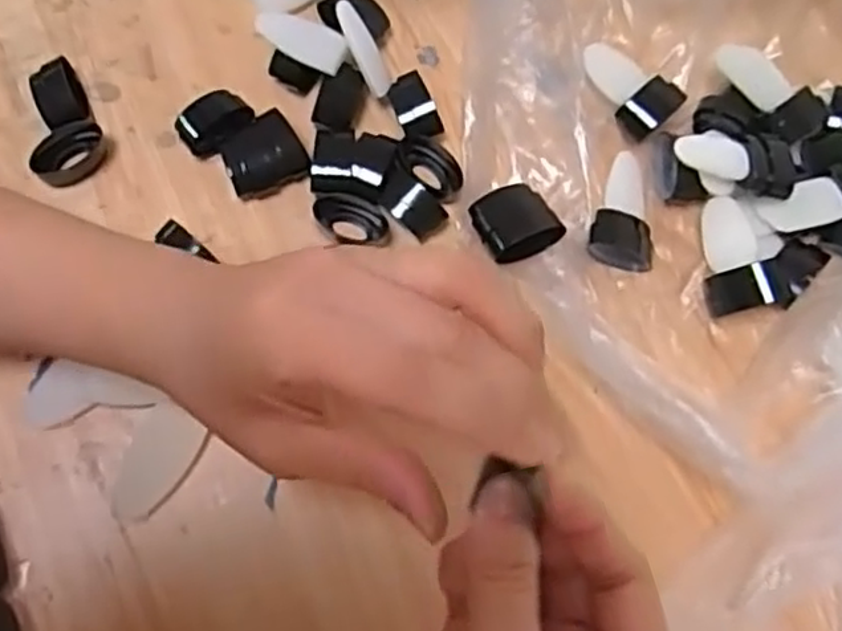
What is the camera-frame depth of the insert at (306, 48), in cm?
38.7
